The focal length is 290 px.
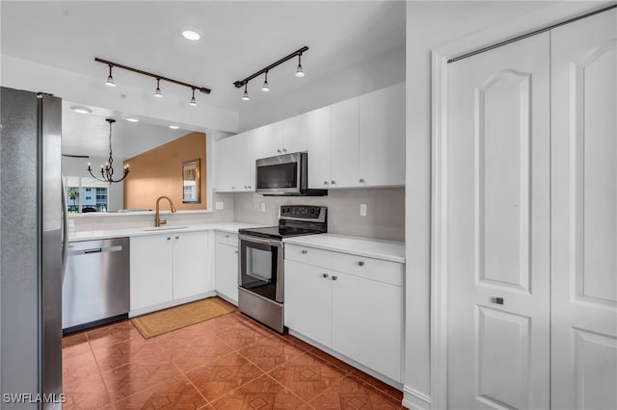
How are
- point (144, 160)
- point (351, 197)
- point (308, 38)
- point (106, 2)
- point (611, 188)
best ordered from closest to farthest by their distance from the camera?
point (611, 188), point (106, 2), point (308, 38), point (351, 197), point (144, 160)

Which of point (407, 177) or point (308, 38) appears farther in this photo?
point (308, 38)

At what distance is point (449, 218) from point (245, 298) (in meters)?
2.27

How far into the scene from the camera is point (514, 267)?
1392 millimetres

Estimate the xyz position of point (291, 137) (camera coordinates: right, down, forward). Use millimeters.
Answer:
(-176, -708, 3012)

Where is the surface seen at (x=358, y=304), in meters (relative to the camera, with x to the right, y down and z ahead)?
(0.35, 0.70, 2.03)

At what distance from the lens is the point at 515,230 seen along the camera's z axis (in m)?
1.39

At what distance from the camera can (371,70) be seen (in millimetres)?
2627

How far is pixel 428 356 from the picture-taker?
5.43 feet

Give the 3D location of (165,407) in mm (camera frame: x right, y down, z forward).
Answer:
(-862, 1221, 1740)

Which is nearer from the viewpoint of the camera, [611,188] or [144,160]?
[611,188]

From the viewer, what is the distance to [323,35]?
2.25m

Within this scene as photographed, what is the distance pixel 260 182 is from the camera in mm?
3332

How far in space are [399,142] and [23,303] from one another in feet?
7.33

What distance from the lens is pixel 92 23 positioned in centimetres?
209

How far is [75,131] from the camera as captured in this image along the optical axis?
18.9 ft

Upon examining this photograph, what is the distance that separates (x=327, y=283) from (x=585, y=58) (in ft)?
6.19

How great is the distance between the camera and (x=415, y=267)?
67.4 inches

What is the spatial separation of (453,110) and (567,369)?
51.6 inches

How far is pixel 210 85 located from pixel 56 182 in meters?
2.35

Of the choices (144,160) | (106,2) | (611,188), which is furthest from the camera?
(144,160)

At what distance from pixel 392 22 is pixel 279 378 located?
2666mm
